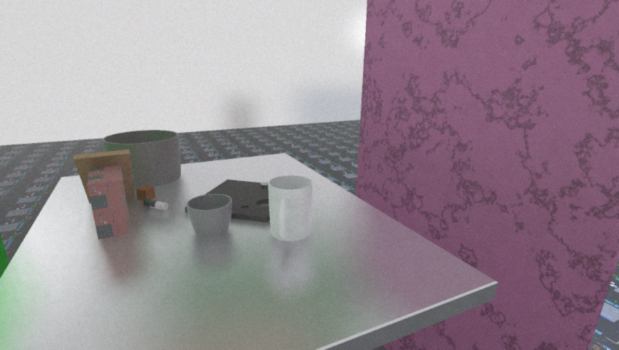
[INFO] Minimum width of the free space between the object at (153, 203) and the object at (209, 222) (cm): 10
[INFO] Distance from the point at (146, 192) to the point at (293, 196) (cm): 35
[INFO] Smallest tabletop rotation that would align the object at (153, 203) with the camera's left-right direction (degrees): 22
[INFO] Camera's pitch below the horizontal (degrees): 18
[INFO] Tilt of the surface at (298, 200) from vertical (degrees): 1
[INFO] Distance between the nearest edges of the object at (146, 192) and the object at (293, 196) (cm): 29
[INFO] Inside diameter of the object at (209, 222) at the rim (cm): 7
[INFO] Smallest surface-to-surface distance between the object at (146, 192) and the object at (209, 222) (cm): 17
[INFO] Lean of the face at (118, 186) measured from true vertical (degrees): 0
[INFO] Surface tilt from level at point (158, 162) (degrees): 88
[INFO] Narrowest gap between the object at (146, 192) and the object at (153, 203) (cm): 2
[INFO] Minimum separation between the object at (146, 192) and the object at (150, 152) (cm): 5
